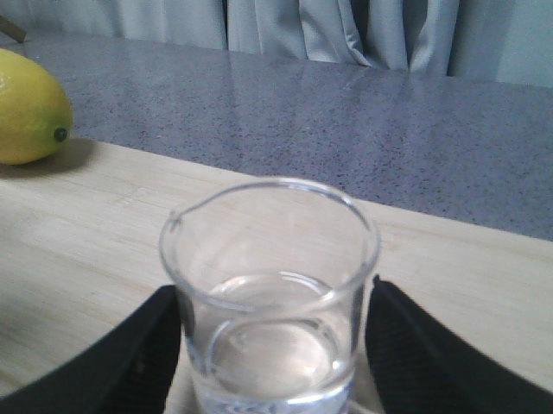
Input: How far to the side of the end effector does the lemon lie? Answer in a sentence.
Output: The left/right gap between the gripper fingers and the lemon measures 12.8 cm left.
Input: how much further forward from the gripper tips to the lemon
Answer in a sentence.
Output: The fingertips would draw even with the lemon after a forward move of 13.3 cm.
